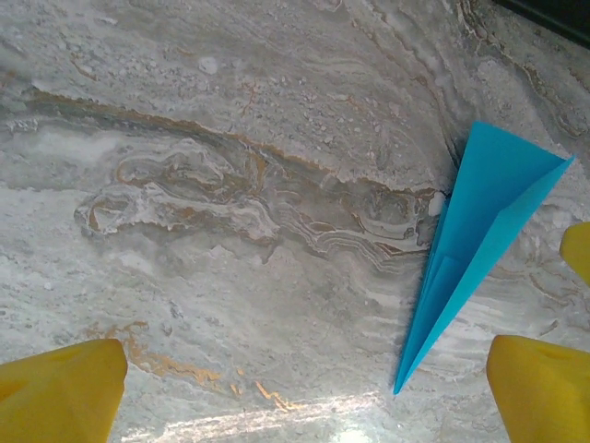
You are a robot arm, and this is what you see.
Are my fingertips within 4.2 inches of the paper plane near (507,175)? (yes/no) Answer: no
